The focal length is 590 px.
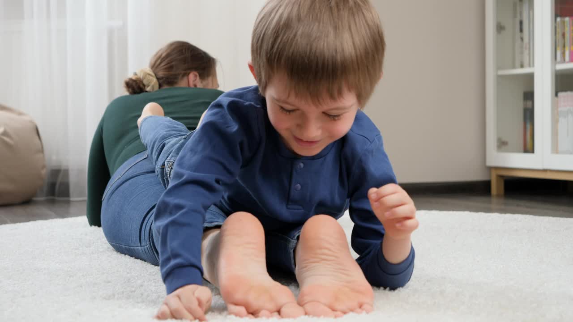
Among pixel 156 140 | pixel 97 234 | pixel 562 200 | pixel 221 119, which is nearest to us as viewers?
pixel 221 119

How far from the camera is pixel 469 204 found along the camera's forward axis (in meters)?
2.02

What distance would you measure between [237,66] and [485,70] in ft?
3.39

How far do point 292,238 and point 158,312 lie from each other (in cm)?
26

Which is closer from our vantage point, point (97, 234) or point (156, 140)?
point (156, 140)

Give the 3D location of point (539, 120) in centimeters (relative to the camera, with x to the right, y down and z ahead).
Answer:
(94, -15, 218)

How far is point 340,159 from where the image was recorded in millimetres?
821

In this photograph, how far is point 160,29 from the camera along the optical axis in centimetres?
240

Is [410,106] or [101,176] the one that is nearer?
[101,176]

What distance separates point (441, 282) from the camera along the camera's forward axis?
0.82 metres

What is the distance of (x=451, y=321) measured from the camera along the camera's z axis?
614mm

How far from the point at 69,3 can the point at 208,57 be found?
891mm

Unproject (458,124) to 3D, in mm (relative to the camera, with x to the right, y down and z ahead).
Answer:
(724, -156, 2482)

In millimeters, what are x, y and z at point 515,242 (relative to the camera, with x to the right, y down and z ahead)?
(459, 163, 1178)

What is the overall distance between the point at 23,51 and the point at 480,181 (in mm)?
1943

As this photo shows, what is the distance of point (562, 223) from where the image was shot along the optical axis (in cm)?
142

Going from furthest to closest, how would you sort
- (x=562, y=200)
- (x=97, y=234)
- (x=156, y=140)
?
1. (x=562, y=200)
2. (x=97, y=234)
3. (x=156, y=140)

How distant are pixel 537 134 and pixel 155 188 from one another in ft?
5.29

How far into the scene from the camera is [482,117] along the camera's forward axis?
98.7 inches

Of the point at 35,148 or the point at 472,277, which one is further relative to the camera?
the point at 35,148

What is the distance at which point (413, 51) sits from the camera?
2.39 metres

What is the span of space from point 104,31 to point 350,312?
78.1 inches

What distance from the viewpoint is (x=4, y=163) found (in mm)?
2109
